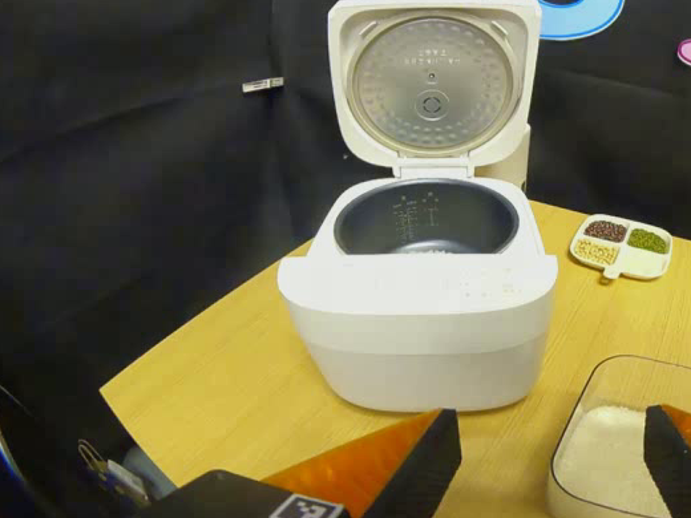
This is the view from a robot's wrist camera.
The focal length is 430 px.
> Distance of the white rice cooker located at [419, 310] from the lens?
29 cm from the camera.
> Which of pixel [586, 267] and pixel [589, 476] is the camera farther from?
I think pixel [586, 267].
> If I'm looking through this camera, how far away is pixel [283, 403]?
I'd estimate 46 cm.
